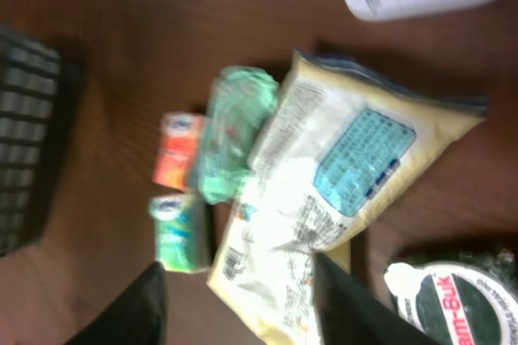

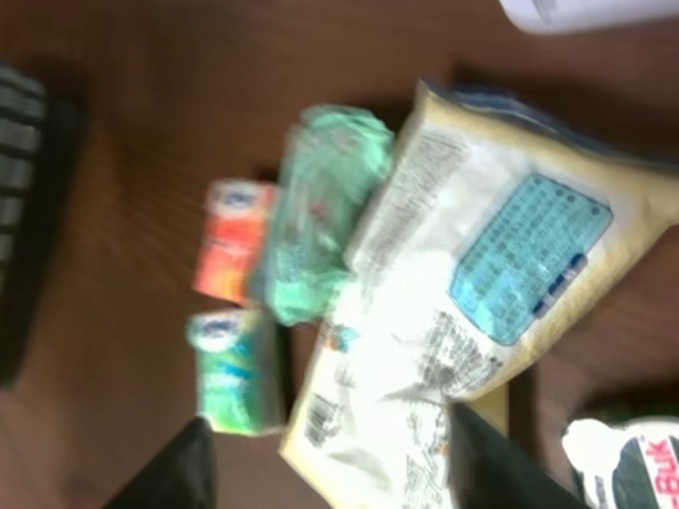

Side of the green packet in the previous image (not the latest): left.
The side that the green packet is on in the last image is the left.
